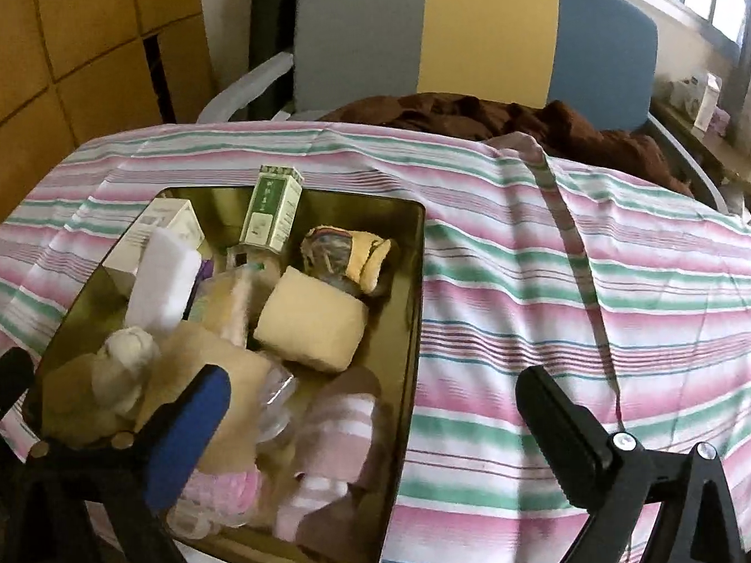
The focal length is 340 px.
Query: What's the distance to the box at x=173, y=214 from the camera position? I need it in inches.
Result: 10.8 in
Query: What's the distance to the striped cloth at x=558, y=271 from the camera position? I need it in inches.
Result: 11.6 in
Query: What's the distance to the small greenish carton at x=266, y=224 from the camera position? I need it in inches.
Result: 10.1 in
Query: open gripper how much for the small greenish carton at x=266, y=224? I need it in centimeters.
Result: 3.8 cm
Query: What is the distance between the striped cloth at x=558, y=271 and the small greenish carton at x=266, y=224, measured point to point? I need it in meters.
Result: 0.265 m
